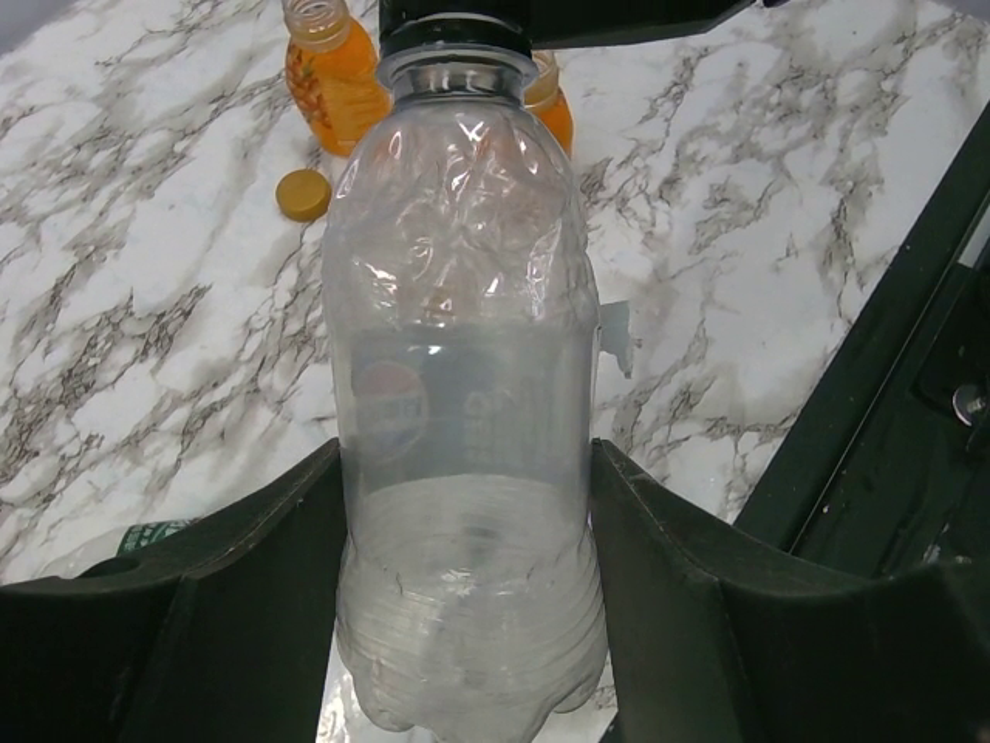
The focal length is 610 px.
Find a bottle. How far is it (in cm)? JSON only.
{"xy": [461, 294], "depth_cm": 9.9}
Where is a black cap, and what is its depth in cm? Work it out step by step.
Position in the image: (410, 23)
Opposite edges: (379, 28), (528, 28)
Size in the image = 528 - 379 = 149 px
Real size ~ 2.7 cm
Distance from the camera = focal length * real size / size in the image = 610 * 2.7 / 149 = 11.1 cm
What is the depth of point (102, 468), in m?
0.381
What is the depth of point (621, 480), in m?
0.112
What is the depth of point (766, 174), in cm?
44.5
